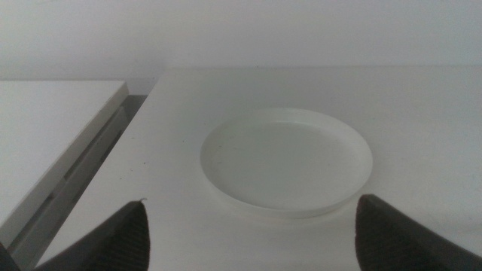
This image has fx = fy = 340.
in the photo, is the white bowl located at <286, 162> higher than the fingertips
yes
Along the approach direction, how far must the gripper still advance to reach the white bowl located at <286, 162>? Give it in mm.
about 246 millimetres
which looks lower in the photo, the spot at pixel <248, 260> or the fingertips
the spot at pixel <248, 260>
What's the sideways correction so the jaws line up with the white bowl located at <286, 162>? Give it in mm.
48 millimetres to the right
